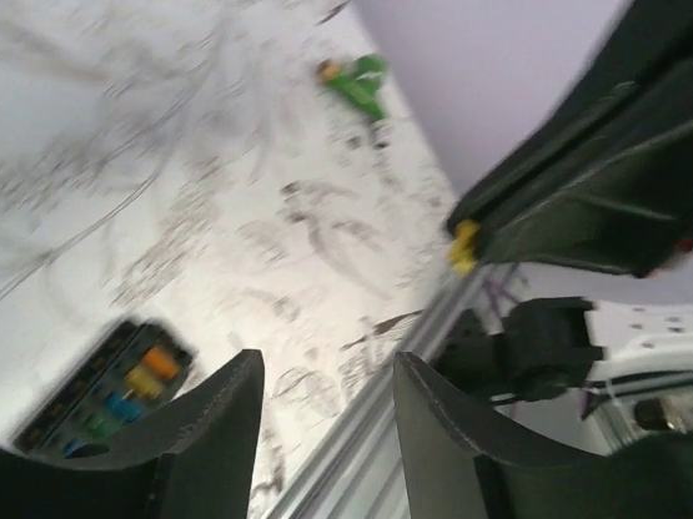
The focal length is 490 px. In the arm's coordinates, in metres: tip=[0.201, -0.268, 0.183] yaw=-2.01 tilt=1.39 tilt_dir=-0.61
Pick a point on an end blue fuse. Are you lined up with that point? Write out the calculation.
End blue fuse: pixel (122, 408)
Going straight down, the gripper lands at: (97, 436)
Error right in the picture ≈ -0.001 m
Error up in the picture ≈ 0.009 m
Picture right, in the arm's axes = (cos(yaw), sin(yaw)) = (cos(-2.01), sin(-2.01)) = (-0.425, -0.905)
Picture up, in the arm's axes = (-sin(yaw), cos(yaw)) = (0.905, -0.425)
Move = error right × picture right + error up × picture up = -0.001 × (-0.425, -0.905) + 0.009 × (0.905, -0.425) = (0.009, -0.003) m
Goal = tip + move = (0.201, -0.268) + (0.009, -0.003) = (0.210, -0.271) m
Distance to move = √(0.009² + (-0.003)²) = 0.009 m
Lined up (within 0.02 m)? 0.009 < 0.02, so yes
